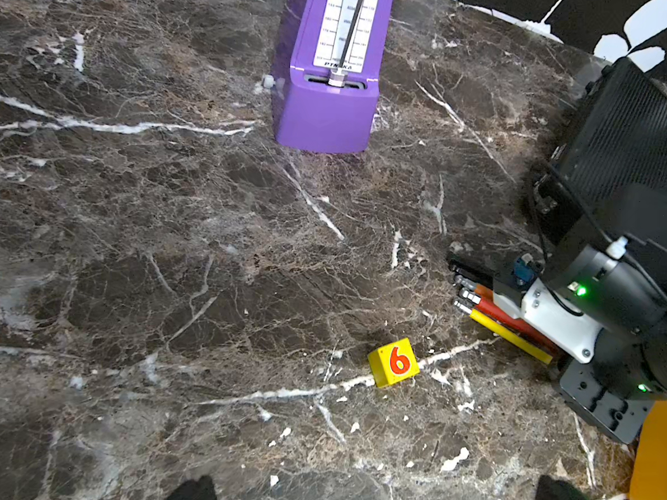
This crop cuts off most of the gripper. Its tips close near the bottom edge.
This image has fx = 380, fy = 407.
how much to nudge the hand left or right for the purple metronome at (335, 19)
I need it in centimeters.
Left 3.5 cm.

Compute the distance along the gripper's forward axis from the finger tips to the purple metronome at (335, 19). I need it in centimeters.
27.1 cm.

